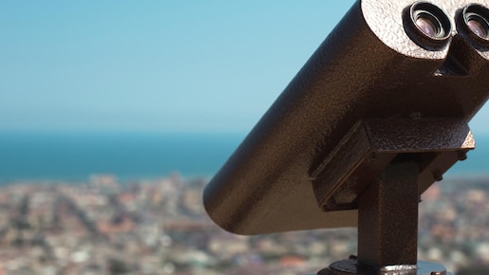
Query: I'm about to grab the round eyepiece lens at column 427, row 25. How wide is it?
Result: 0.06m
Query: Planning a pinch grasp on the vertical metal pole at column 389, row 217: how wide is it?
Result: 0.07m
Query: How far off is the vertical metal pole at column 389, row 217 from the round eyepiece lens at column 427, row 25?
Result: 0.25m
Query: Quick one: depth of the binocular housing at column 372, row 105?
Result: 1.30m
